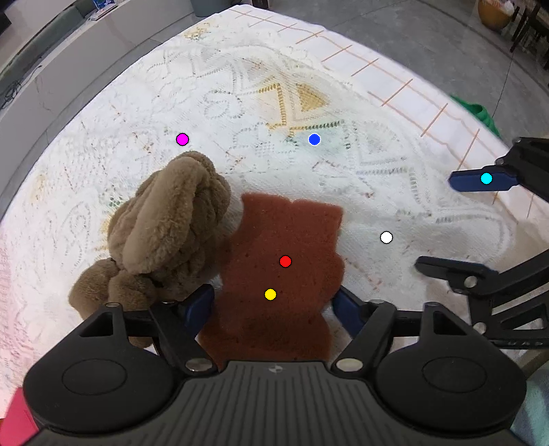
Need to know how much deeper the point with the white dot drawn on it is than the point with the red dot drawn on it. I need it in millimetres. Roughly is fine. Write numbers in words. twenty-two millimetres
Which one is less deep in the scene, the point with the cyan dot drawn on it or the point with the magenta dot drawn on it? the point with the cyan dot drawn on it
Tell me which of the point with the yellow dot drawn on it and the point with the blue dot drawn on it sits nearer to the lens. the point with the yellow dot drawn on it
